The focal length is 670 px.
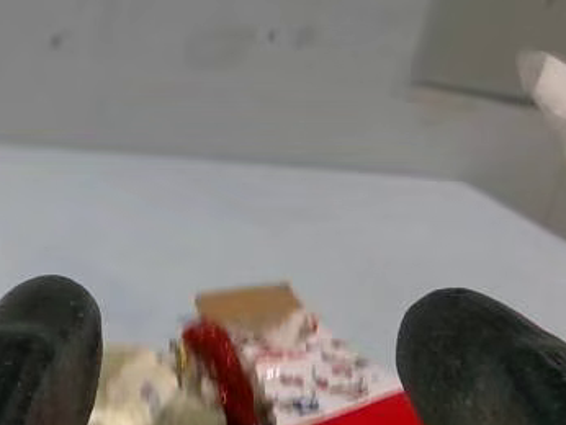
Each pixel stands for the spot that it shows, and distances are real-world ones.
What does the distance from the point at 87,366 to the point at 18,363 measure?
23 millimetres

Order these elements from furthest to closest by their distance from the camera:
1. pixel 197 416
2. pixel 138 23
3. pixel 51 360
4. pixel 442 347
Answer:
pixel 138 23, pixel 197 416, pixel 442 347, pixel 51 360

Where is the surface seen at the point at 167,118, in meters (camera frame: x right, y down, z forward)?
(-0.150, -0.120, 0.854)

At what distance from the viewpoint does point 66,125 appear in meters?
0.836

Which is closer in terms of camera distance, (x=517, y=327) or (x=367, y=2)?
(x=517, y=327)

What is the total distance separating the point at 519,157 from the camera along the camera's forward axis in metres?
0.963

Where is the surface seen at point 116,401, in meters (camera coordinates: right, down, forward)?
(-0.060, 0.068, 0.231)

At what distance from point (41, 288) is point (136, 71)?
2.584 ft

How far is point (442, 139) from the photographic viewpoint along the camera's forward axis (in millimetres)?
929

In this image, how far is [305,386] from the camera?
0.325 meters

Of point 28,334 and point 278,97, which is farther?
point 278,97

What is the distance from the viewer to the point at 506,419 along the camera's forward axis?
0.076 metres

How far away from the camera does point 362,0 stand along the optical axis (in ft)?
2.873

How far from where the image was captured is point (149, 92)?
2.778ft

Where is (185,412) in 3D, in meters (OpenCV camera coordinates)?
(-0.033, 0.069, 0.222)

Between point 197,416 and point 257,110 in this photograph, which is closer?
point 197,416

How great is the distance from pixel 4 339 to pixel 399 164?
87.3cm

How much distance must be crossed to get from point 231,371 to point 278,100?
65.3cm

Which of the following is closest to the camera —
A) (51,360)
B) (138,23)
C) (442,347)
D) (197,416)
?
(51,360)

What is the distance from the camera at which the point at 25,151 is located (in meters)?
0.817

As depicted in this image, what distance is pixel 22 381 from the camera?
6.5cm

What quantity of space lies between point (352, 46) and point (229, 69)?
160 millimetres
